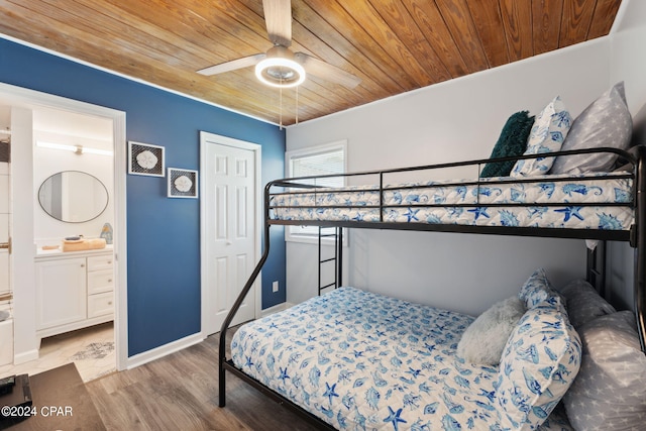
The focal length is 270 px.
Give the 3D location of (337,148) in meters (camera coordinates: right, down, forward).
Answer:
(0.17, -0.78, 3.21)

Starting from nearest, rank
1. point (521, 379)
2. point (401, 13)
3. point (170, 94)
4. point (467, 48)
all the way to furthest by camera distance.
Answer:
1. point (521, 379)
2. point (401, 13)
3. point (467, 48)
4. point (170, 94)

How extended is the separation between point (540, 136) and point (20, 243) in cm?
391

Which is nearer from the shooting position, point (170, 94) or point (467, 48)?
point (467, 48)

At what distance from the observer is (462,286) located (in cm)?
238

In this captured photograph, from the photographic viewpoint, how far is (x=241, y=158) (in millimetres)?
3268

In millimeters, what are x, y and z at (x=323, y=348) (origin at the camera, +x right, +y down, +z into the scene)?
(3, 810, 1664)

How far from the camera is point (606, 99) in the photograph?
125 centimetres

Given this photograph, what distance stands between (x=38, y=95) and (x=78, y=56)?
1.30ft

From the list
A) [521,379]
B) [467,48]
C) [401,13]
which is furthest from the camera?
[467,48]

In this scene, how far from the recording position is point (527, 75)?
2084 mm

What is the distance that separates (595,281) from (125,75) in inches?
153

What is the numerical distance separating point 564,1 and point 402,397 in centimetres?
221

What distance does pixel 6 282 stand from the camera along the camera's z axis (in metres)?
2.90

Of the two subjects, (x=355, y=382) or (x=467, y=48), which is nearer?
(x=355, y=382)

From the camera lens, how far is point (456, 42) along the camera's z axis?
1.86 meters

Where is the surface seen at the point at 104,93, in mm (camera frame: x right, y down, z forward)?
(-1772, -990, 2219)

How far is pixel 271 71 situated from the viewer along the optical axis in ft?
5.72

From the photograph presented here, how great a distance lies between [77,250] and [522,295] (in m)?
4.19

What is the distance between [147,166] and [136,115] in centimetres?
44

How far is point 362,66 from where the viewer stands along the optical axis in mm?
2160

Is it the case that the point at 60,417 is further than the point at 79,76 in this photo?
No

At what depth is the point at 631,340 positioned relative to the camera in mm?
938
